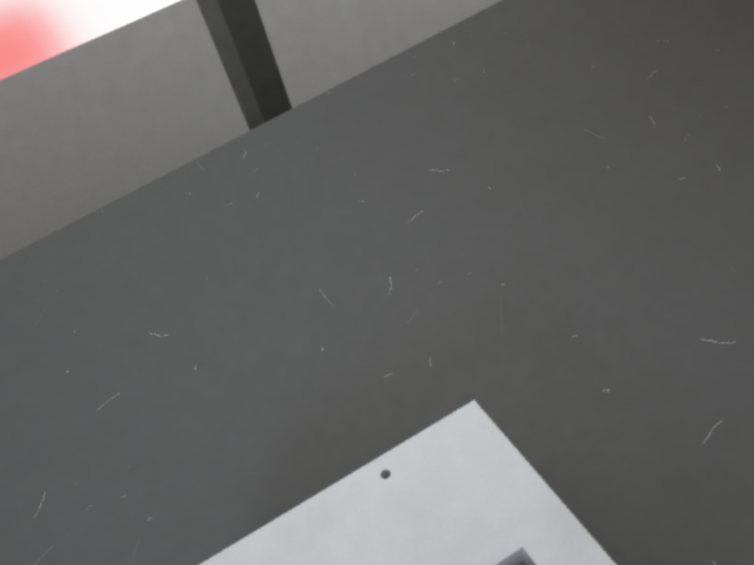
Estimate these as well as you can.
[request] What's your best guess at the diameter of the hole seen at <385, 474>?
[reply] 4 millimetres
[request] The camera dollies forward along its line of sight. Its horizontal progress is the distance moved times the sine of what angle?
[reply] 48 degrees
